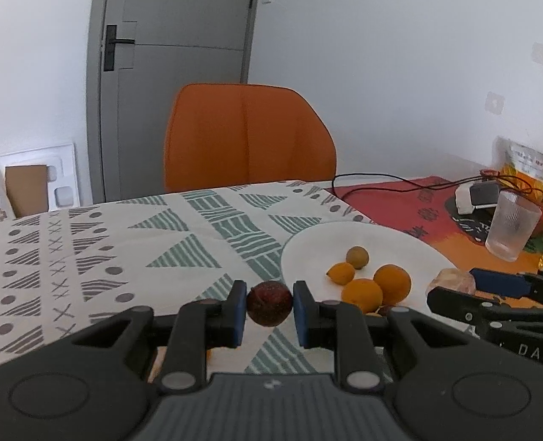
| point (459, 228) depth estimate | 51.7 centimeters. |
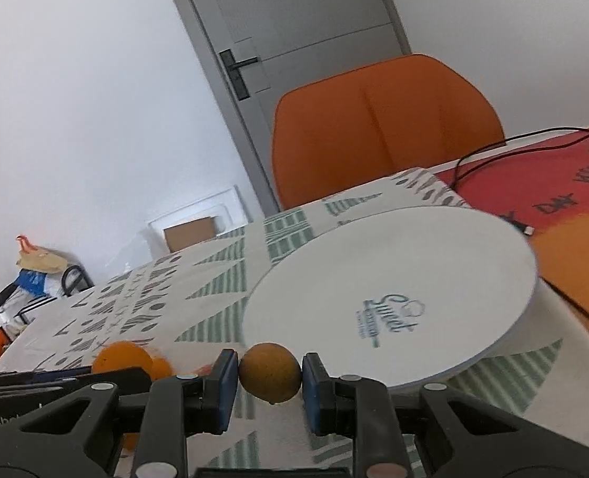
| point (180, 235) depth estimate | 178.8 centimeters. |
